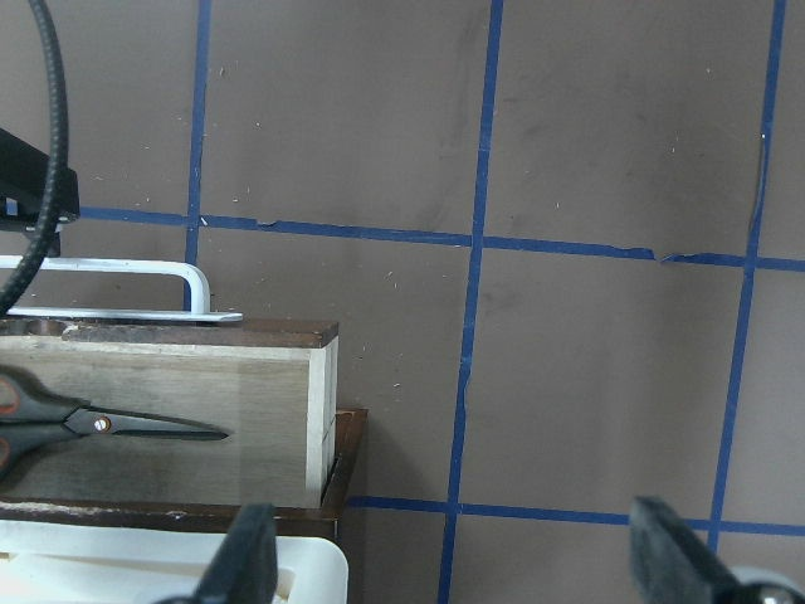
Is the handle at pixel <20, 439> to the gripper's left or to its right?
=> The answer is left.
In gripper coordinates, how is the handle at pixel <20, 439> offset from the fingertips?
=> Move the gripper 22.8 cm to the left, 3.5 cm down and 15.9 cm forward.
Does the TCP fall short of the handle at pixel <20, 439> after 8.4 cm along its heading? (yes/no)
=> yes
